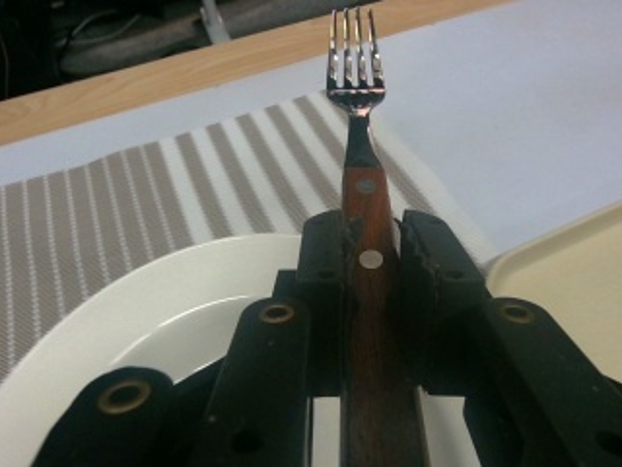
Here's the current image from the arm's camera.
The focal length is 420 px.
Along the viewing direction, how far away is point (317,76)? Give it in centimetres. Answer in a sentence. The depth of point (317,76) is 34 centimetres.
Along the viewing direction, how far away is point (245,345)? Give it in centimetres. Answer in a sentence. The depth of point (245,345) is 6 centimetres.
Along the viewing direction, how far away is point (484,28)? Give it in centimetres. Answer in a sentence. The depth of point (484,28) is 36 centimetres.
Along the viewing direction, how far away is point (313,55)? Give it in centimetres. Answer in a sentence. The depth of point (313,55) is 38 centimetres.
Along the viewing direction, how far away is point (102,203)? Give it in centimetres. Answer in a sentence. The depth of point (102,203) is 27 centimetres.
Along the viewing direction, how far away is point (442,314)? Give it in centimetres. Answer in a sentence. The depth of point (442,314) is 7 centimetres.
